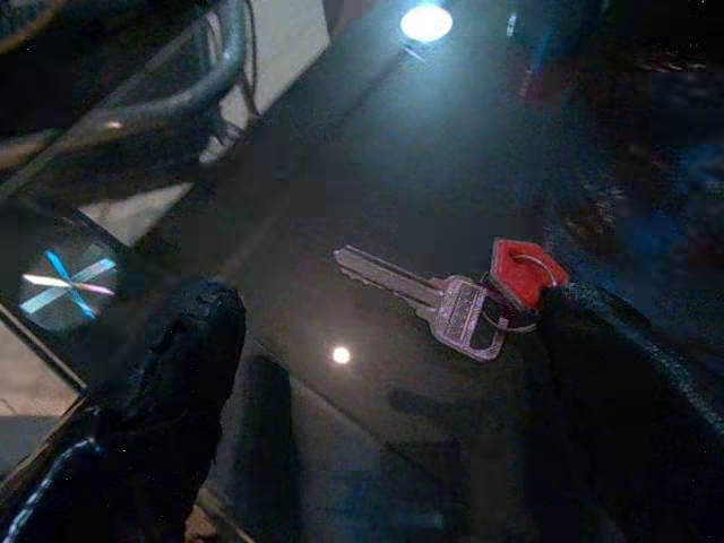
Operator: Tell me: the spot at pixel [413, 45] or the spot at pixel [320, 259], which is nearer the camera? Format: JSON
Robot: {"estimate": "spot at pixel [320, 259]"}
Operator: Tell me: the spot at pixel [358, 315] or the spot at pixel [138, 417], which is nearer the camera? Format: JSON
Robot: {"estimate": "spot at pixel [138, 417]"}
Operator: Tell me: the spot at pixel [309, 474] or the spot at pixel [617, 428], which is nearer the camera? Format: JSON
Robot: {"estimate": "spot at pixel [617, 428]"}
Operator: Find the real distance, not the image one, between the spot at pixel [358, 315] and the spot at pixel [283, 524]. Measure in cm. Format: JSON
Robot: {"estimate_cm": 5.4}
Operator: Tell me the distance between the camera and the spot at pixel [283, 524]. Measure in cm. Format: JSON
Robot: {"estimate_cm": 10.3}
